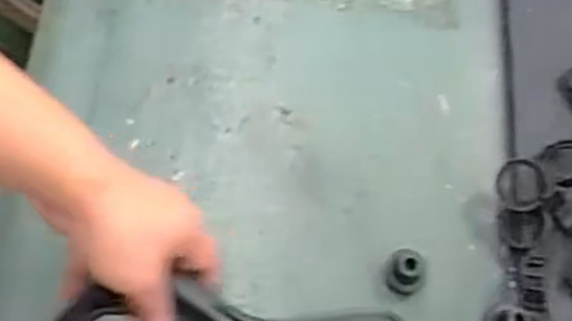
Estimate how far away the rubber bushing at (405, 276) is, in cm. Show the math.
Opposite edges: (405, 249), (405, 297)
True span ≈ 3.8 cm
Span in the image = 297 − 249 = 48 px
Focal length ≈ 820 px
Depth = focal length × true span / span in the image = 820 × 3.8 / 48 = 64.9 cm
